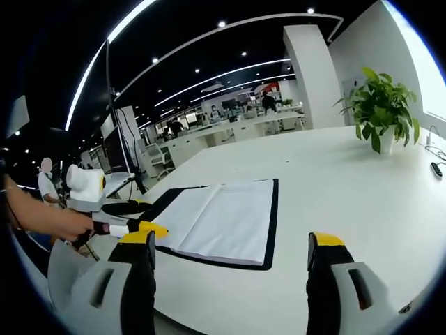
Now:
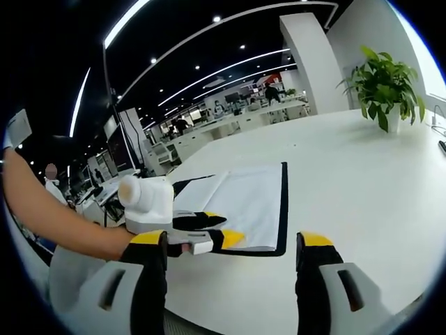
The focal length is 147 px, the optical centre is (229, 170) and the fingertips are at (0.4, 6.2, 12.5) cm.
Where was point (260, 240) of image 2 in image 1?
[249, 254]
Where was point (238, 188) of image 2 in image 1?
[230, 202]
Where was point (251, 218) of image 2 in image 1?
[241, 232]
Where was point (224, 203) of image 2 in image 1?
[216, 216]
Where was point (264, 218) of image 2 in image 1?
[253, 233]
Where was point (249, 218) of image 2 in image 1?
[239, 231]
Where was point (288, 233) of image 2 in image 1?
[275, 248]
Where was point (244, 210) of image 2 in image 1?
[234, 224]
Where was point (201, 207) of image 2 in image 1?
[194, 219]
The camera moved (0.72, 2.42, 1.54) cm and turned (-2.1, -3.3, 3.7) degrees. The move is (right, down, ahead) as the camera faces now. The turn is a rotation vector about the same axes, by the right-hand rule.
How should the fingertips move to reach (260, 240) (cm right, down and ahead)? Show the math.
Same point in image 1: (249, 254)
Lens distortion: too large to triangulate
Estimated depth ≈ 21.4 cm
Right of the camera ≈ 5.1 cm
Down from the camera ≈ 11.2 cm
From the fingertips = (right, down, depth) - fingertips = (5.1, 11.2, 21.4) - (0.4, 6.2, 12.5) = (4.7, 5.0, 8.9) cm
Is that point where the fingertips would close? no
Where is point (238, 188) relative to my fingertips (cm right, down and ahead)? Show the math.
Same point in image 1: (230, 202)
Lens distortion: small
With the camera's turn undone = (230, 202) rotated by (2.1, 3.3, -3.7) degrees = (240, 196)
Shift in y = 196 - 188 = 8 px, too small to triangulate
Estimated depth ≈ 38.8 cm
Right of the camera ≈ 2.6 cm
Down from the camera ≈ 4.7 cm
From the fingertips = (right, down, depth) - fingertips = (2.6, 4.7, 38.8) - (0.4, 6.2, 12.5) = (2.2, -1.5, 26.3) cm
Is that point where the fingertips would close? no
